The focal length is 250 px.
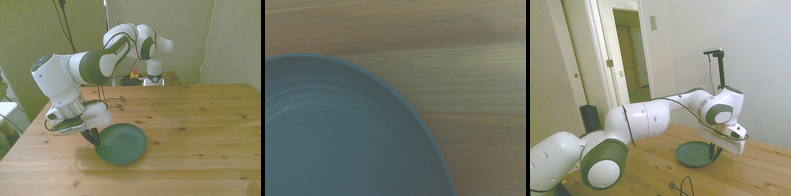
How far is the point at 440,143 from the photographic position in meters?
0.155

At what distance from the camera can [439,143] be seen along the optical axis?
0.155 meters

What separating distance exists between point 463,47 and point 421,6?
0.118 ft

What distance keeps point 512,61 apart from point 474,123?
41 mm

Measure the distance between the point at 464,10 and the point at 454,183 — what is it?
4.12 inches

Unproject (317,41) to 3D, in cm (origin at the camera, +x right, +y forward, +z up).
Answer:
(-5.3, 16.8, 3.8)

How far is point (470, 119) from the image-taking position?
0.150m

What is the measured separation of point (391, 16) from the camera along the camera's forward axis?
0.513 ft

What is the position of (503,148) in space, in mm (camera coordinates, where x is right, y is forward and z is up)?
(63, 147, -30)

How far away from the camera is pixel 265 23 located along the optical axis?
177 millimetres

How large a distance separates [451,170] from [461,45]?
0.250ft

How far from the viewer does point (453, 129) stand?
0.503ft

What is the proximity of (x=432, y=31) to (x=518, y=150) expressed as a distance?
86mm

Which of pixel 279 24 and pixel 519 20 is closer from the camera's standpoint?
pixel 519 20

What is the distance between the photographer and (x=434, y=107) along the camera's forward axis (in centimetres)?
15.4

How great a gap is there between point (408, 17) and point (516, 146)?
100 millimetres

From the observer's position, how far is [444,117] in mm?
154

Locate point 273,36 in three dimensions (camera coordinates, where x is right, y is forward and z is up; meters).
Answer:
(-0.085, 0.176, 0.043)

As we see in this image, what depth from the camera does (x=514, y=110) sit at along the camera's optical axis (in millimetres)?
144
